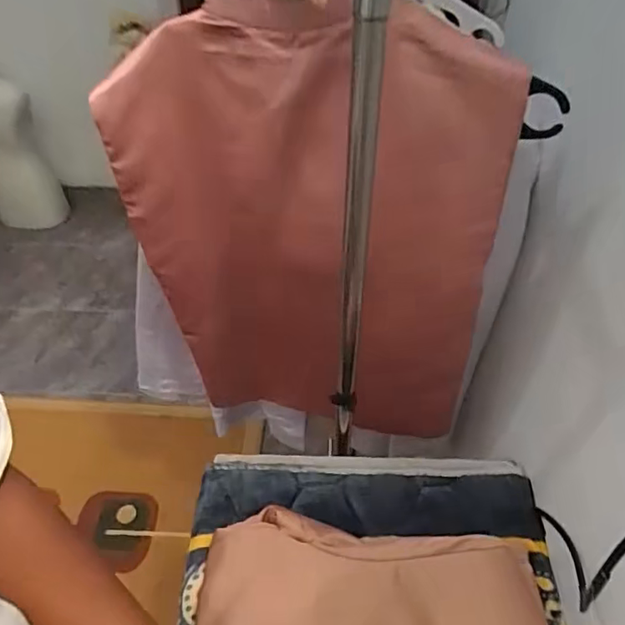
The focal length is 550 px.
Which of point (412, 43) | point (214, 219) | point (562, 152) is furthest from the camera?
point (562, 152)

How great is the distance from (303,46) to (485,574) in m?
0.532

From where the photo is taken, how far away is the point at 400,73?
50.9cm

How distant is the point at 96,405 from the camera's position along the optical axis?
1859mm

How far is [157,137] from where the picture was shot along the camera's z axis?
0.628m

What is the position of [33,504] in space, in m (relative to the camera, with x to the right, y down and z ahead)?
(-0.224, 0.155, 0.427)

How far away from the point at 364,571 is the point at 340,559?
0.088 ft

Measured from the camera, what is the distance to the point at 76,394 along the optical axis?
187.0 centimetres

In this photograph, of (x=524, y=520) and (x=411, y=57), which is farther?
(x=524, y=520)

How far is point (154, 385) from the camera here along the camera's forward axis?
3.417ft

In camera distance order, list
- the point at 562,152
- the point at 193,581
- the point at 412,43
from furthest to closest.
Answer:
1. the point at 562,152
2. the point at 193,581
3. the point at 412,43

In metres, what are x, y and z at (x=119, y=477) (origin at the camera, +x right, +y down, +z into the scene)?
(-0.652, 0.565, 1.814)

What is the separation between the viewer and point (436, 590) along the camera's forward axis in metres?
0.509

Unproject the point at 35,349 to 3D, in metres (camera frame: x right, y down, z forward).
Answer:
(-1.079, 0.154, 2.146)

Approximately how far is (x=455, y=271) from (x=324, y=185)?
181 millimetres

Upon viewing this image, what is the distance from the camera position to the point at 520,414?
0.839m

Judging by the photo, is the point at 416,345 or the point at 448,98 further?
the point at 416,345

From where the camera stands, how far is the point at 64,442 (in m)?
1.856

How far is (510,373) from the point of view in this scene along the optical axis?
83.3 cm

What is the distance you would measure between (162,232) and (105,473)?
1409mm

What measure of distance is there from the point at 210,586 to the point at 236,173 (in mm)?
437

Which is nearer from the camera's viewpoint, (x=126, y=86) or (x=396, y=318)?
(x=126, y=86)

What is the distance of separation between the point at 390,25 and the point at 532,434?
0.625 m
